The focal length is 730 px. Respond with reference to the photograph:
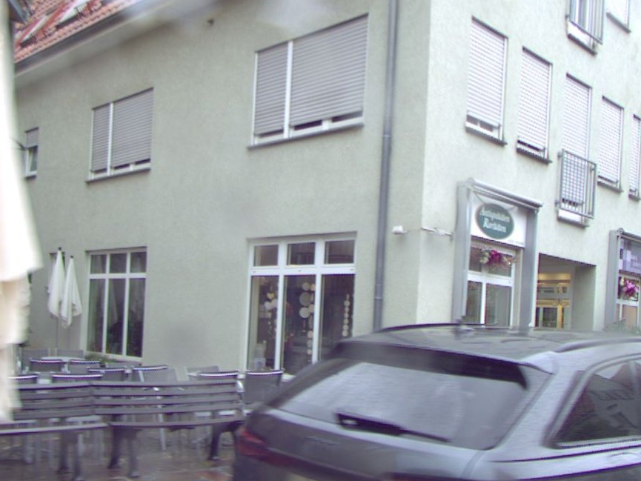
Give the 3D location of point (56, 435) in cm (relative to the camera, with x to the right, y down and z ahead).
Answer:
(-233, 164, 613)

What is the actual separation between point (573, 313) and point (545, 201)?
238 cm

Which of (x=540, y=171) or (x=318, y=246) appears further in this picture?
(x=540, y=171)

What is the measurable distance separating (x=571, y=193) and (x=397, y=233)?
14.9 ft

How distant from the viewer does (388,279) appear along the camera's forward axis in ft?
30.5

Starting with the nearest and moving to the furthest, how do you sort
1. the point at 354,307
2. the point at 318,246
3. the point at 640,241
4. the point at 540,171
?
the point at 354,307 → the point at 318,246 → the point at 540,171 → the point at 640,241

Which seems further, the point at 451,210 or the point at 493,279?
the point at 493,279

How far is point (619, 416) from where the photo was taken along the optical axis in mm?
3266

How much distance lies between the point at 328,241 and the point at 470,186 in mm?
2004

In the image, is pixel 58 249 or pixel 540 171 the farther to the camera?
pixel 58 249

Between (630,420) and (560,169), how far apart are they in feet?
31.2

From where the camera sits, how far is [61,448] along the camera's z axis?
224 inches

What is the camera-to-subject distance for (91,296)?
14.8m

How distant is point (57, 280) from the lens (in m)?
14.4

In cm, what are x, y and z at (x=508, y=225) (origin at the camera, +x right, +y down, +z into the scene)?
(269, -17, 1086)

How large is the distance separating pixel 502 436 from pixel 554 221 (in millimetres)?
9582

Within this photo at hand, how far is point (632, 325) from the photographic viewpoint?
14.5 metres

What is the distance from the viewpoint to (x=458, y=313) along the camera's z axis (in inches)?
374

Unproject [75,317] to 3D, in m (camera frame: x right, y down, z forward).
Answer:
(-4.91, 1.47, 14.21)

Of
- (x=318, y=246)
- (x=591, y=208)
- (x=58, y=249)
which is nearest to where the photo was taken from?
(x=318, y=246)

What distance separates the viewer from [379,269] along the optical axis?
937 centimetres

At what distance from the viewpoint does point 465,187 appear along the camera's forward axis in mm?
9655

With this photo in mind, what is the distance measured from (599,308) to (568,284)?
2.27 feet
